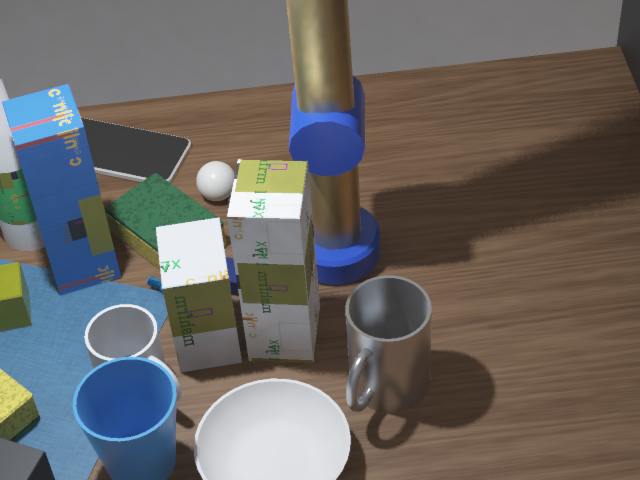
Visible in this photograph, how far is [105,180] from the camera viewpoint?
1.49 m

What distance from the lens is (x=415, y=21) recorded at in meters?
2.64

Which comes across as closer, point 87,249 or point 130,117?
point 87,249

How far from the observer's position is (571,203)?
4.674 ft

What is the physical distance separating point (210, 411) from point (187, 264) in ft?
0.44

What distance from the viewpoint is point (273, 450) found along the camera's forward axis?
1.23m

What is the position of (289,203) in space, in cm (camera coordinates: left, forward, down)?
(2.6, 116.2, -3.1)

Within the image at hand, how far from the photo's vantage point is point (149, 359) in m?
1.23

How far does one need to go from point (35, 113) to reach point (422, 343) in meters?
0.41

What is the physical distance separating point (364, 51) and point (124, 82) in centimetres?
46.1

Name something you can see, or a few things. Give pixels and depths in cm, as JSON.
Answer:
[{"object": "box", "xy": [275, 259], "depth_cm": 119.1}, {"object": "cup", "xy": [129, 411], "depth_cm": 122.9}]

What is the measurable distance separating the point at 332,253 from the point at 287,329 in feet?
0.39

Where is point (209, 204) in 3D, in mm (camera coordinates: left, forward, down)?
(119, 1453, -38)

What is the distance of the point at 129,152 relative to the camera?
1.50 metres

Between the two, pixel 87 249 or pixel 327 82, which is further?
pixel 87 249

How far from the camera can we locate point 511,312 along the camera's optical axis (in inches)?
52.31

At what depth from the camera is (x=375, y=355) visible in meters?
1.20

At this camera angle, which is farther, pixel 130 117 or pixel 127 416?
pixel 130 117
